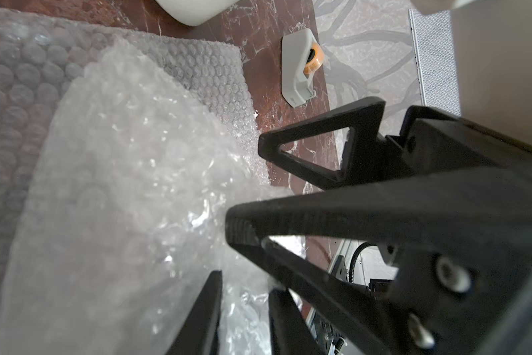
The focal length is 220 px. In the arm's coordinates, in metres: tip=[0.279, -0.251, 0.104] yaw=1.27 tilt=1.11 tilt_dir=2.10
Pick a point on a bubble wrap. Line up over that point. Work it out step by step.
Bubble wrap: pixel (5, 60)
Spot straight below the gripper: (244, 280)
Error right in the image ≈ -0.077 m
Error up in the image ≈ 0.097 m
Image right, in the arm's axes = (cos(yaw), sin(yaw)) = (cos(1.27), sin(1.27)) = (0.296, 0.955)
Image up, in the arm's axes = (-sin(yaw), cos(yaw)) = (-0.955, 0.296)
Move = error right × image right + error up × image up = -0.077 × (0.296, 0.955) + 0.097 × (-0.955, 0.296) = (-0.115, -0.045) m
Goal = tip + move = (0.279, -0.251) + (-0.115, -0.045) = (0.164, -0.296) m
Distance to move = √((-0.115)² + (-0.045)²) = 0.123 m
Lined up before the move (within 0.02 m)? 0.123 ≥ 0.02, so no
